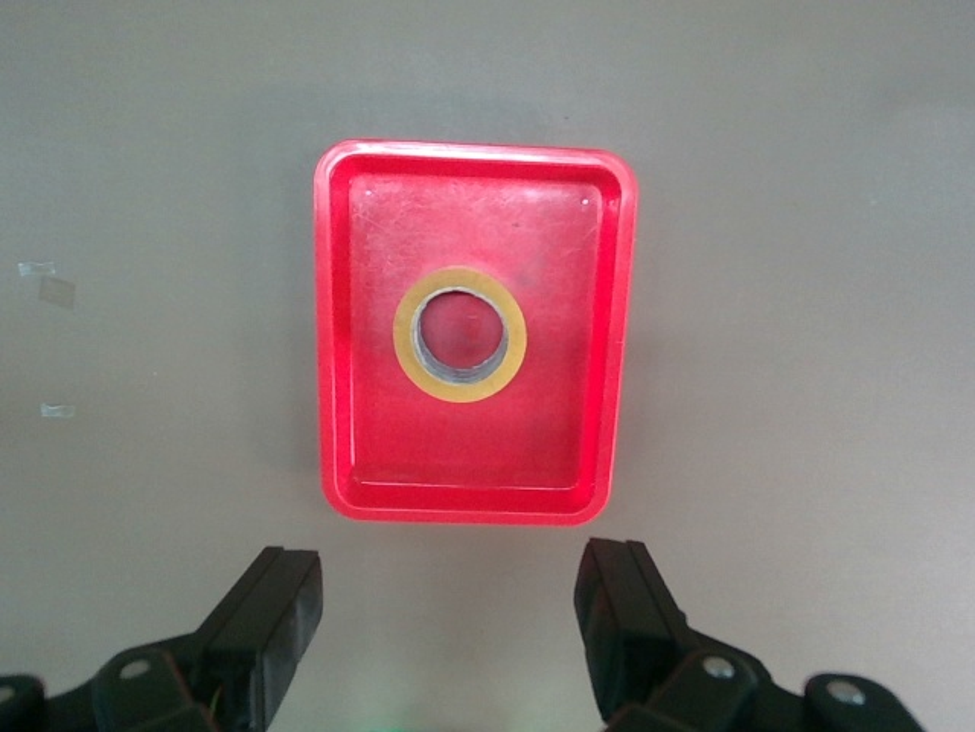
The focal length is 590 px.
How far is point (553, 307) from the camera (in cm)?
53.1
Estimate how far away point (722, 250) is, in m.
0.52
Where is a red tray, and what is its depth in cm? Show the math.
Pixel: (473, 263)
Opposite edges: (460, 521), (477, 145)
Span in pixels = sqrt((477 - 460)^2 + (521 - 145)^2) = 376 px
Physical span ≈ 33.1 cm
Depth = focal length * physical span / span in pixels = 590 * 33.1 / 376 = 51.9 cm
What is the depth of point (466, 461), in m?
0.56
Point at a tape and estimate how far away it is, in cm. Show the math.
Pixel: (445, 382)
Opposite edges: (460, 267), (460, 401)
Span in pixels = 401 - 267 = 134 px
Physical span ≈ 11.2 cm
Depth = focal length * physical span / span in pixels = 590 * 11.2 / 134 = 49.3 cm
